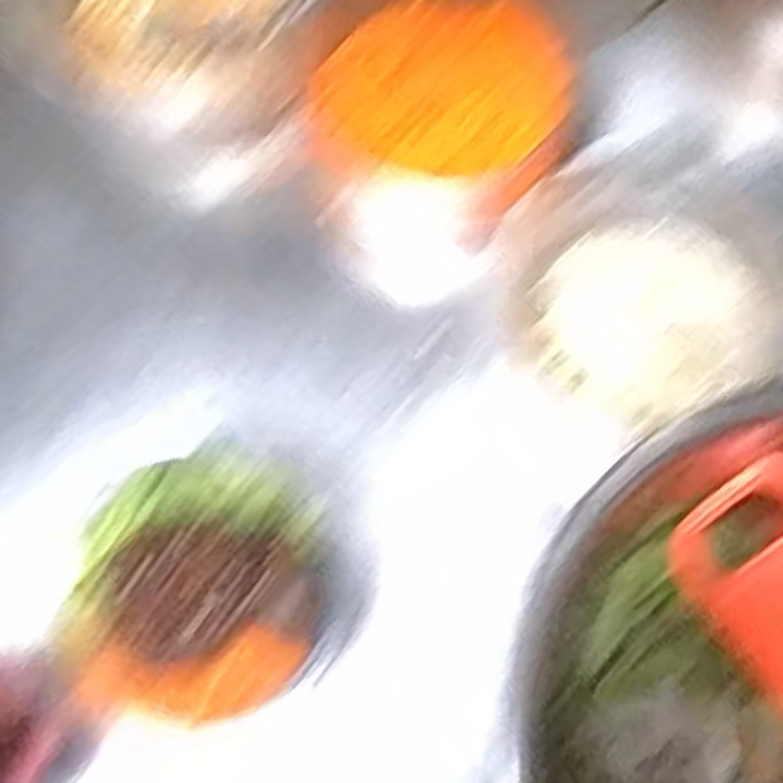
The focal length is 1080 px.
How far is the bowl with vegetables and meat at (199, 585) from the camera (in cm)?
56.9
